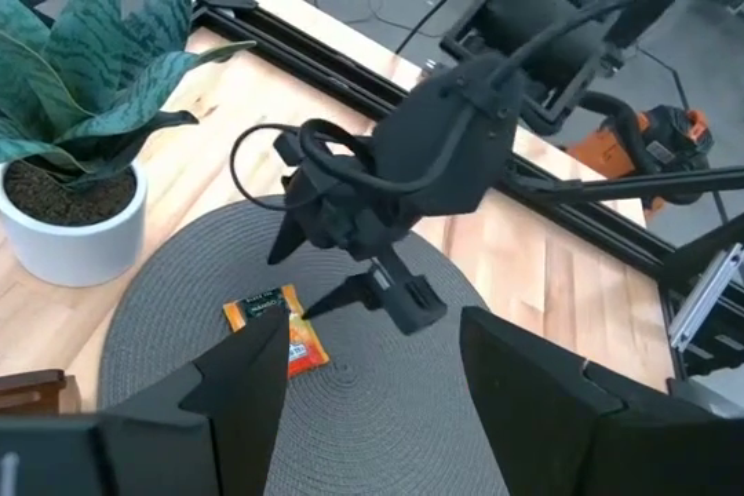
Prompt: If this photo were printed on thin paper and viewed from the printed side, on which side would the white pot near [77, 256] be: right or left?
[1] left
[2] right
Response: [1] left

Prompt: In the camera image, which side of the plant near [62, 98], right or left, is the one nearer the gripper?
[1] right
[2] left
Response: [1] right

